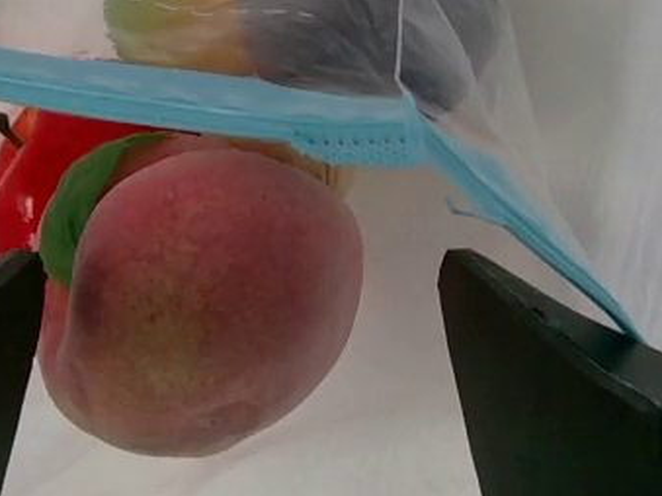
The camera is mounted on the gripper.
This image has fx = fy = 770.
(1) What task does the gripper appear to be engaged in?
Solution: The gripper appears to be reaching for fruit at the opening of a translucent bag, either to pack it or to take it out.
(2) width check, the peach at <202, 311> vs 10 cm: is it wider
Solution: Nope
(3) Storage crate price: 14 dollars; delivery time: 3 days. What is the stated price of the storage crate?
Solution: 14 dollars.
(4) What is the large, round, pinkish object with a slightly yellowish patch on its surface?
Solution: It appears to be a peach, possibly an artificial one.
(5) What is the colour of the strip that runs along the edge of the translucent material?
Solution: The strip is light blue.
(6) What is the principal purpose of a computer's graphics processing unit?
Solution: Its principal purpose is to perform the many parallel calculations needed to render images and video.
